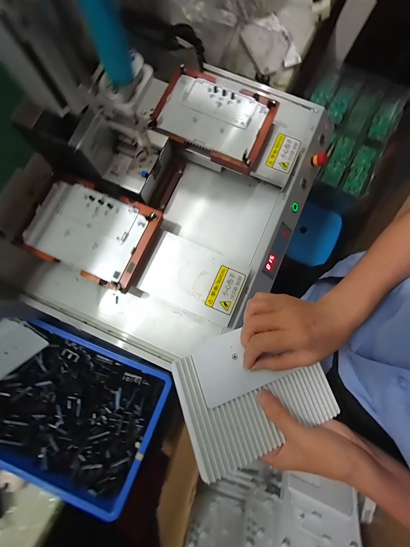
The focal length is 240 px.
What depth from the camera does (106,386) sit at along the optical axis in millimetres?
545

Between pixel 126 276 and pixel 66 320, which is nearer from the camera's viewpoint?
pixel 126 276

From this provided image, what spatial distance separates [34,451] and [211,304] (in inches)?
19.50

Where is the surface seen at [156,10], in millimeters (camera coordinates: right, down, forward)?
(-100, -546, 502)

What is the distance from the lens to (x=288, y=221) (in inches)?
20.28

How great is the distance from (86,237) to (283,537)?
2.300 feet

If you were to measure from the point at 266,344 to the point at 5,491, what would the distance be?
705mm

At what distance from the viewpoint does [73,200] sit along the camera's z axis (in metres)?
0.433

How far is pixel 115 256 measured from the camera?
16.39 inches

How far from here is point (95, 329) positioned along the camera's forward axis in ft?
1.505

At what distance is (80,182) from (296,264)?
2.570 ft

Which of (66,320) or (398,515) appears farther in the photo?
(66,320)

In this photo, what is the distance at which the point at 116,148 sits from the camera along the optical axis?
428 millimetres

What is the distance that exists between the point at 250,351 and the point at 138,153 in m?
0.381

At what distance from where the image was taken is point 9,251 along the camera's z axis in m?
0.486

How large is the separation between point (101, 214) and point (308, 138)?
18.49 inches

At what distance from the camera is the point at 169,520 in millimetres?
567

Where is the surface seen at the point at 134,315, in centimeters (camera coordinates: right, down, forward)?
(-13.6, 8.1, 46.3)

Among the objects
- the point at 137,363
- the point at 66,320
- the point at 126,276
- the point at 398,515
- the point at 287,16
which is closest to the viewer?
the point at 398,515

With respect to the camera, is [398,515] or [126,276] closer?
[398,515]

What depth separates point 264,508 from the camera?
0.566 m

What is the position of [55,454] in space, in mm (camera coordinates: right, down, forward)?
(-307, 373, 497)

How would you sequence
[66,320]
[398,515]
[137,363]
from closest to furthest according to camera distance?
[398,515], [66,320], [137,363]
